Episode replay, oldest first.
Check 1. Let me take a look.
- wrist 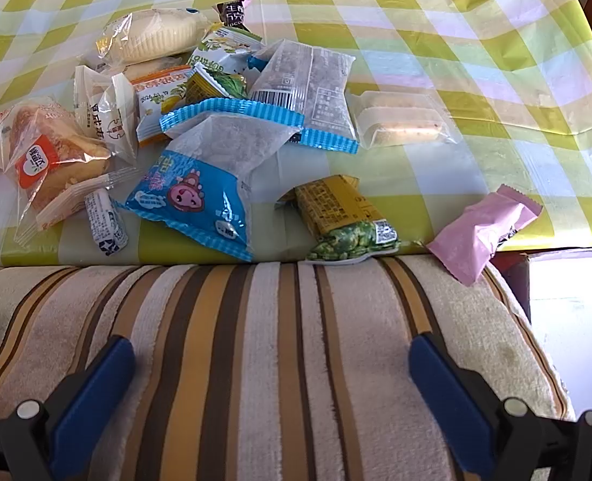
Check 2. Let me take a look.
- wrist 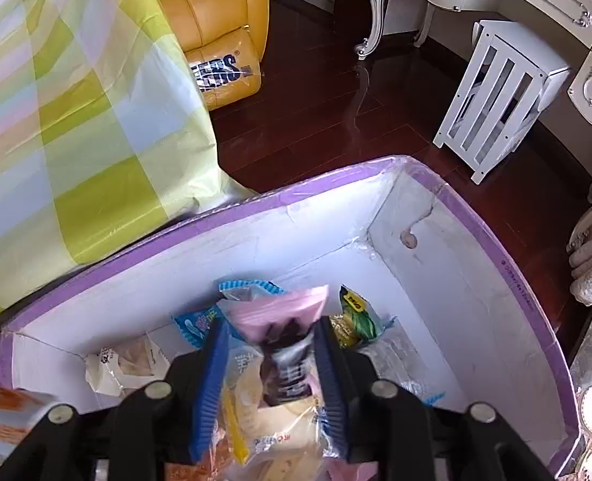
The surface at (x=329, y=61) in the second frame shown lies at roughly 51.1 inches from the camera.
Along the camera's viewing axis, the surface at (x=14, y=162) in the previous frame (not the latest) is 5.2 inches out.
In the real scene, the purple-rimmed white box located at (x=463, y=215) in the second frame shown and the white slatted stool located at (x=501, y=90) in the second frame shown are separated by 32.3 inches, point to point.
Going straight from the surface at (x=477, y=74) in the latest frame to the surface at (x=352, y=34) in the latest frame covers 31.9 inches.
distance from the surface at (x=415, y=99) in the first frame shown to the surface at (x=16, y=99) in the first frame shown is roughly 15.3 inches
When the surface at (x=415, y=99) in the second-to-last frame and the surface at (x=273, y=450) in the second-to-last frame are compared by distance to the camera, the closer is the surface at (x=273, y=450) in the second-to-last frame.
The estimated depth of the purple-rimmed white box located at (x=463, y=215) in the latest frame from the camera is 8.0 inches.
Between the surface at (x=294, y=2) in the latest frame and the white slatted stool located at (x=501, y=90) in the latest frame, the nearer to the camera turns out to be the white slatted stool located at (x=501, y=90) in the latest frame.
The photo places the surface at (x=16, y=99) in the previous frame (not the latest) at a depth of 9.3 inches.
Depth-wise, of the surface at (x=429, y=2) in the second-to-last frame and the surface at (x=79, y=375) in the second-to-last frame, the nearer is the surface at (x=79, y=375) in the second-to-last frame.
